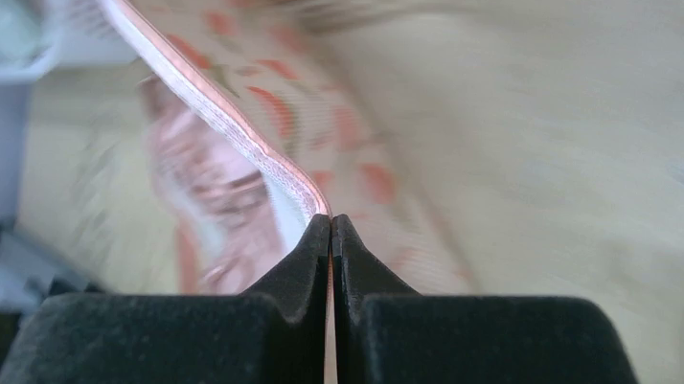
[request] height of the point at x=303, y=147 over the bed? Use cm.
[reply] 6.4 cm.
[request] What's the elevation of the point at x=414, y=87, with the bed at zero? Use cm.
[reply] 0.0 cm.
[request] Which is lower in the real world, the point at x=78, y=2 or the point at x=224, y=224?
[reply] The point at x=224, y=224.
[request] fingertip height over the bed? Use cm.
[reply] 14.0 cm.
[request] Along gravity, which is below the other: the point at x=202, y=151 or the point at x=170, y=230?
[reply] The point at x=170, y=230.
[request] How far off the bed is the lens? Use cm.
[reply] 26.6 cm.
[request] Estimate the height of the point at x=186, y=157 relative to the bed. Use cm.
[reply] 2.8 cm.
